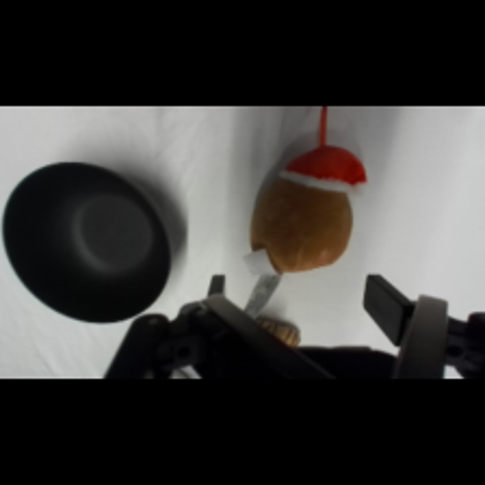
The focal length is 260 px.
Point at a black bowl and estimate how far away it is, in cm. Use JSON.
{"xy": [83, 239], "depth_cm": 32.4}
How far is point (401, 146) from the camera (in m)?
0.281
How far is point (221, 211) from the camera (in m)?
0.312
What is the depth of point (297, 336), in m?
0.343
